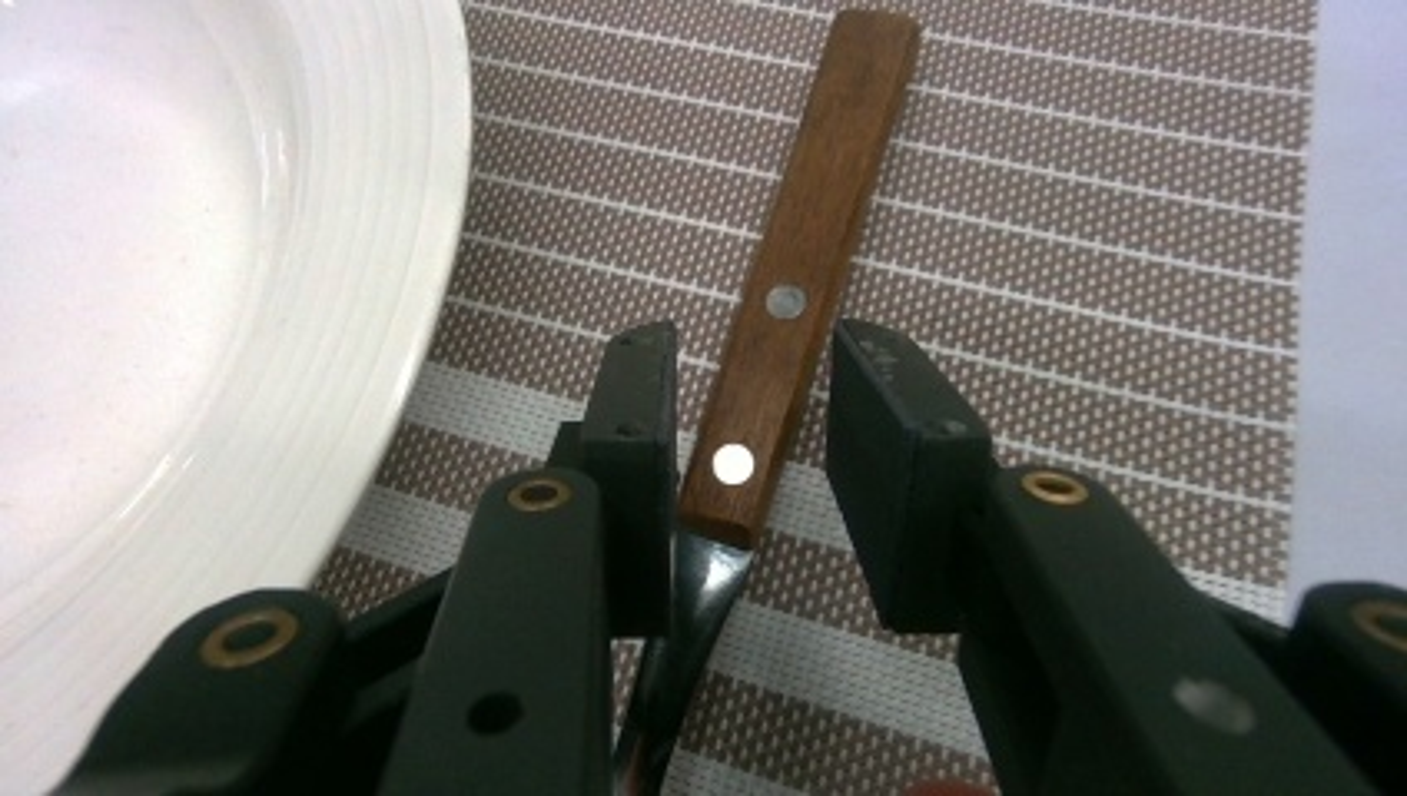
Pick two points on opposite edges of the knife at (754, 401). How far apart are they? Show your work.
Actual size ≈ 1.4 cm
Opposite edges: (714, 388), (799, 416)
Apparent size = √((799 - 714)² + (416 - 388)²) = 89 px
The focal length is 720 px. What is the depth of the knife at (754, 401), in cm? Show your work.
Distance from the camera = focal length · actual size / apparent size = 720 · 1.4 / 89 = 11.3 cm
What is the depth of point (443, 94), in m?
0.100
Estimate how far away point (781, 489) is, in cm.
11.6
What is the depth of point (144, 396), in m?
0.123
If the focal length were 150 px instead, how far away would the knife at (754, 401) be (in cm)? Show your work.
Distance from the camera = focal length · actual size / apparent size = 150 · 1.4 / 89 = 2.4 cm
